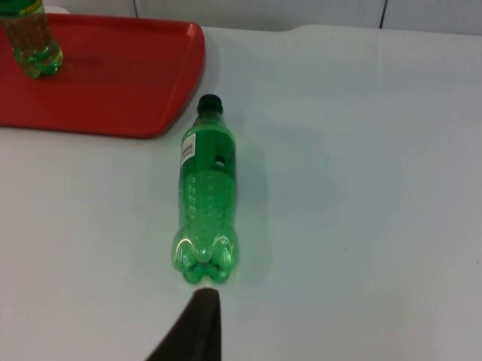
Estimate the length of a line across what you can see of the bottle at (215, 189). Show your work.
Physical span ≈ 5.7 cm
Endpoints: (178, 189), (236, 189)
Apparent span = 236 - 178 = 58 px
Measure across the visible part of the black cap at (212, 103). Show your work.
Physical span ≈ 2.7 cm
Endpoints: (199, 103), (221, 103)
Apparent span = 221 - 199 = 22 px
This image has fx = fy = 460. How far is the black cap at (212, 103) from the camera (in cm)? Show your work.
Depth = focal length · physical span / apparent span = 460 · 2.7 / 22 = 56.5 cm
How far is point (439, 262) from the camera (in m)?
0.451
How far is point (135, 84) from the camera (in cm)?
63.4
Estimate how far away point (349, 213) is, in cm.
49.1
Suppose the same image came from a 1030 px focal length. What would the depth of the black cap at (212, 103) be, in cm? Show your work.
Depth = focal length · physical span / apparent span = 1030 · 2.7 / 22 = 126.4 cm
